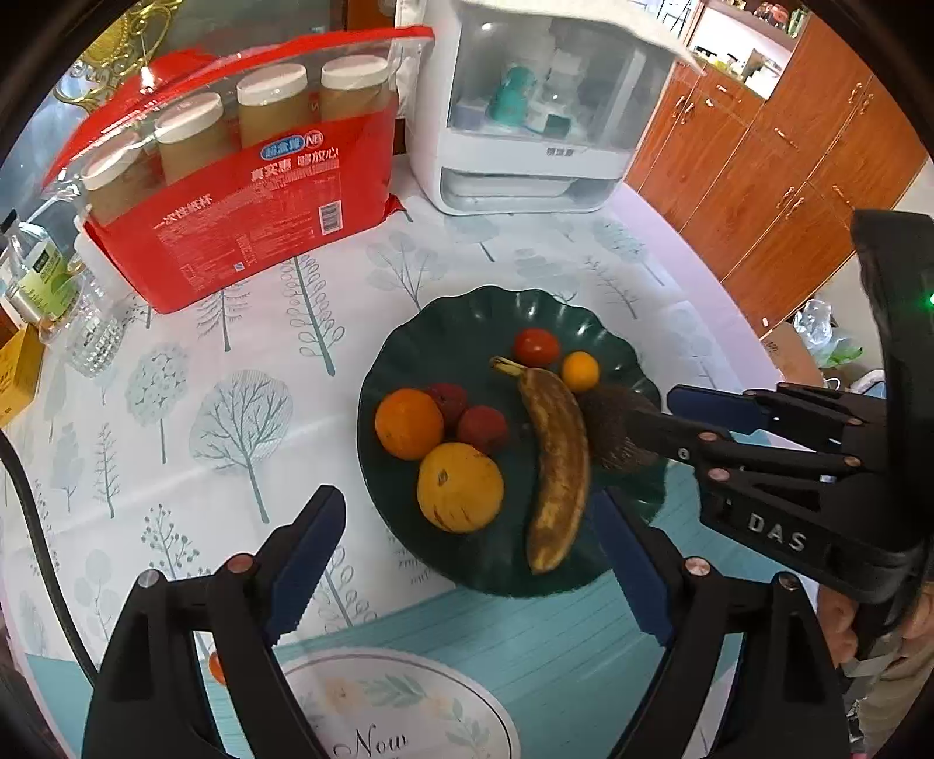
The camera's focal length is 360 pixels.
Query: Rotating the image by a half turn, which half holds the brown kiwi, left or right?
Result: left
Query: If this camera image were flipped horizontally twice, which side of the brown kiwi would the large yellow fruit at (x=460, y=488) be on: right or left?
Result: left
